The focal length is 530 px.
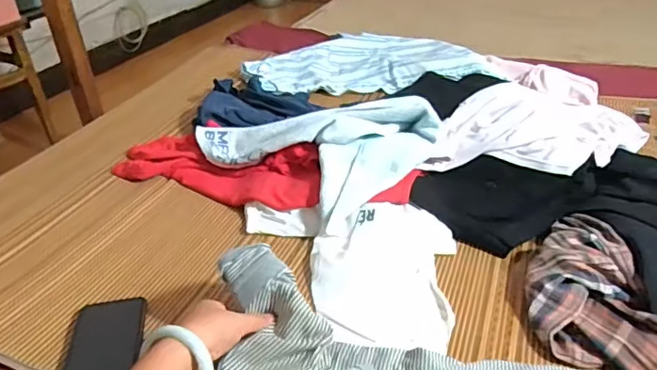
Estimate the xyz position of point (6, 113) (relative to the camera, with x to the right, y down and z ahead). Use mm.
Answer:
(-1125, -251, 1880)

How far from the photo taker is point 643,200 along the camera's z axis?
75.9cm

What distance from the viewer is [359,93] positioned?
47.53 inches

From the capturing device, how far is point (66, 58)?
1.566 metres

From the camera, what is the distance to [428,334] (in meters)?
0.608

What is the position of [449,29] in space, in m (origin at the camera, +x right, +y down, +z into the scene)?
(0.404, -0.519, 1.758)

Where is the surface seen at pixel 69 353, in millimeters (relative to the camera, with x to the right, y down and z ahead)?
(-289, 188, 603)

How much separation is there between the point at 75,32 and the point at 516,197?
4.370 ft

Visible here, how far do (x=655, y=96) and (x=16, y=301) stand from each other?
1243 millimetres

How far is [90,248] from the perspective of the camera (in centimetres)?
75.4

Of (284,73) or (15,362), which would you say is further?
(284,73)

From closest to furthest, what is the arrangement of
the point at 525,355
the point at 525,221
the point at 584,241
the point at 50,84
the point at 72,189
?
the point at 525,355
the point at 584,241
the point at 525,221
the point at 72,189
the point at 50,84

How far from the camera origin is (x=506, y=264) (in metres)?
0.722

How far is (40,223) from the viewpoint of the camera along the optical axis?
802 mm

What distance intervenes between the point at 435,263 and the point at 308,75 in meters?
0.655

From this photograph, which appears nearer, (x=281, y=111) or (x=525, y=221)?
(x=525, y=221)

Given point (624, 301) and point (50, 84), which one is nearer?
point (624, 301)

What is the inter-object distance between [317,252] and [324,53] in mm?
707

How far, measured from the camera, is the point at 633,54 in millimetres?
1415

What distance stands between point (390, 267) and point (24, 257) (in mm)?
497

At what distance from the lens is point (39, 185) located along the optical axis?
0.889 metres

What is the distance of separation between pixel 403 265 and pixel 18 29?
1417mm

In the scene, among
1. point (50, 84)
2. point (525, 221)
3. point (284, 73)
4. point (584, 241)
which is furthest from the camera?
point (50, 84)
